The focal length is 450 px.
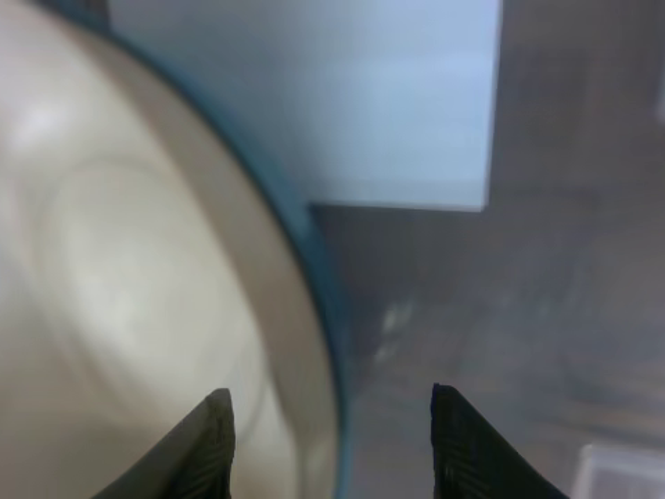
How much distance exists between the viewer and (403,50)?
0.127 metres

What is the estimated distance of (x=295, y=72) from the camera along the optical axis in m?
0.139

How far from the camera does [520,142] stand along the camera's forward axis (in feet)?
0.411

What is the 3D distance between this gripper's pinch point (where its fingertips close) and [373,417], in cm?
8.2

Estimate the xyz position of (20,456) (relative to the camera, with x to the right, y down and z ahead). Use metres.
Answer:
(-0.126, 0.084, 0.177)

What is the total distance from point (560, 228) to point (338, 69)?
0.259 feet

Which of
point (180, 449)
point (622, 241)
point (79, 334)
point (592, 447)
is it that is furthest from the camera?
point (79, 334)

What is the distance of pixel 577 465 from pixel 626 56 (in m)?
0.124

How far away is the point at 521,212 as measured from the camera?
0.131 meters

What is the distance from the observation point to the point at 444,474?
71mm

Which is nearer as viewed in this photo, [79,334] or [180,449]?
[180,449]

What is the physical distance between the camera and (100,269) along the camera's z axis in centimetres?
16.9

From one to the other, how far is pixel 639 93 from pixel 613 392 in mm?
87

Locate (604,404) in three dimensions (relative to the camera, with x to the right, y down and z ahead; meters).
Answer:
(0.084, 0.048, 0.140)

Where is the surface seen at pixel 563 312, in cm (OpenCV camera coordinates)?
(6.9, 1.9, 13.5)

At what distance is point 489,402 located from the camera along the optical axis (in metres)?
0.152

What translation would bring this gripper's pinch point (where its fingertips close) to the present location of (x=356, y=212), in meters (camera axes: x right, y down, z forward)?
(0.010, -0.046, 0.052)

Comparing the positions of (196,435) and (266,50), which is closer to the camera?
(196,435)

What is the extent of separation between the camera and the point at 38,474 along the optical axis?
0.176 m

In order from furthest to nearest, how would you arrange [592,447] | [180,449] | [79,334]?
1. [79,334]
2. [592,447]
3. [180,449]

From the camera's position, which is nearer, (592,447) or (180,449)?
(180,449)

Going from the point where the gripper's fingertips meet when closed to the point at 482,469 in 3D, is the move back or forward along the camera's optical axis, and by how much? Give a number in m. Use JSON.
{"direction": "back", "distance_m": 0.033}

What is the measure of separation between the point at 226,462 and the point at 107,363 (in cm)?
11.8

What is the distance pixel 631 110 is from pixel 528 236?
4.0cm

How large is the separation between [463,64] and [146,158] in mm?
103

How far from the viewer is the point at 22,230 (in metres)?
0.175

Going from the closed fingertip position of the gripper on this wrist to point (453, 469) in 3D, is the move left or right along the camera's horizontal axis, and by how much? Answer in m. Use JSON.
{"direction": "right", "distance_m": 0.020}
